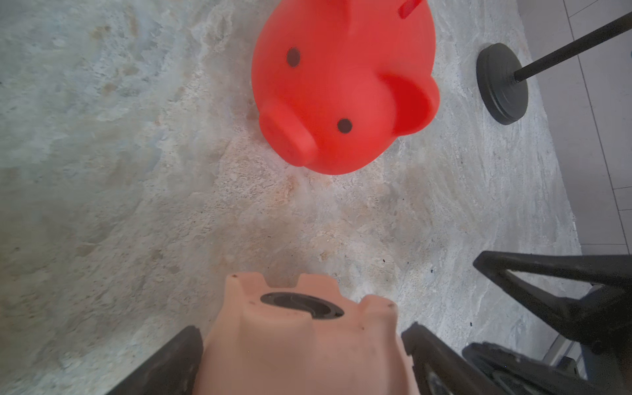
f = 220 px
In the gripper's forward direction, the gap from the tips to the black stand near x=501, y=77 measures 12.4 inches.
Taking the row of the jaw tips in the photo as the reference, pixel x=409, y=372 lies below it.
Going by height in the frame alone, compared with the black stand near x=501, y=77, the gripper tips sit lower.
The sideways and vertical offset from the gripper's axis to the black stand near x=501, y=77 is 11.5 inches to the right and 4.0 inches up.
